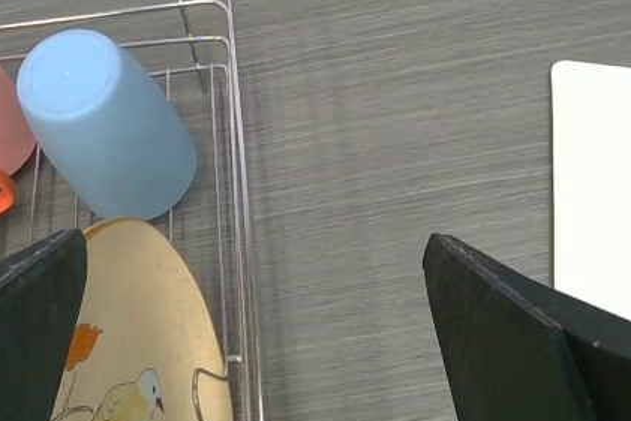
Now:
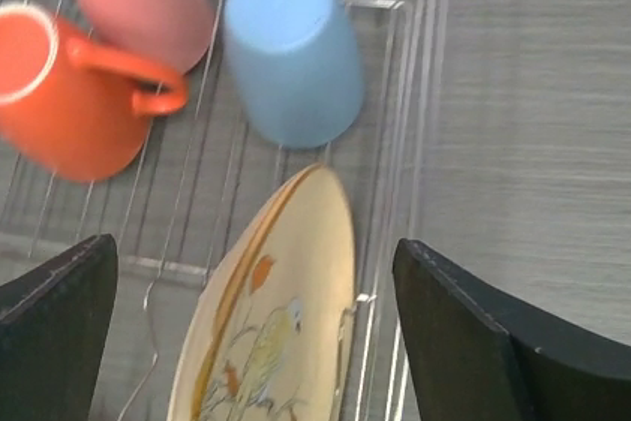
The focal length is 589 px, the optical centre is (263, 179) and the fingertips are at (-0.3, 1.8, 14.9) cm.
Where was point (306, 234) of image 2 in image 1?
[142, 298]
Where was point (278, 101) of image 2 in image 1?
[100, 173]
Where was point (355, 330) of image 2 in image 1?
[234, 398]
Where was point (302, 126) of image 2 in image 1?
[132, 196]
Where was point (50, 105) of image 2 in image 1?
out of view
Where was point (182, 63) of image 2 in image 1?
[8, 163]
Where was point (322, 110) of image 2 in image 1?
[152, 176]
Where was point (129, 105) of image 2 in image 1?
out of view
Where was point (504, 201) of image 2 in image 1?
[358, 230]
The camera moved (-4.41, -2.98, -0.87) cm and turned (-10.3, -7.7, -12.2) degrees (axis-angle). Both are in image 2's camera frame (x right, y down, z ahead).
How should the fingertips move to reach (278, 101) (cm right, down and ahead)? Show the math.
Match in image 1: (100, 173)
Lens distortion: small
Without the rotation = (100, 173) rotated by (10.3, 7.7, 12.2) degrees = (196, 42)
Parallax in x = 196 - 278 = -82 px
Pixels from centre = 196 - 263 = -67 px
Depth = (focal length * move right - pixels from centre * move ahead) / parallax = (589 * (-4.41) - (-67) * (-0.87)) / (-82) = (-2597.49 - 58.29) / (-82) = -2655.78 / (-82) = 32.4 cm
Right of the camera = (x - centre x) * depth / focal length = (278 - 263) * 32.4 / 589 = 0.8 cm
Down from the camera = (y - centre y) * depth / focal length = (101 - 179) * 32.4 / 589 = -4.3 cm
From the fingertips = (right, down, depth) - fingertips = (0.8, -4.3, 32.4) - (-0.3, 1.8, 14.9) = (1.1, -6.1, 17.5) cm
Between the fingers? no
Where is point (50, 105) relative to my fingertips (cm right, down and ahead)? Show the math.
Match in image 1: out of view, so can't triangulate
Estimated depth ~ 29.4 cm
Right of the camera = (x - centre x) * depth / focal length = (50 - 263) * 29.4 / 589 = -10.6 cm
Down from the camera = (y - centre y) * depth / focal length = (105 - 179) * 29.4 / 589 = -3.7 cm
From the fingertips = (right, down, depth) - fingertips = (-10.6, -3.7, 29.4) - (-0.3, 1.8, 14.9) = (-10.3, -5.5, 14.5) cm
Between the fingers? no
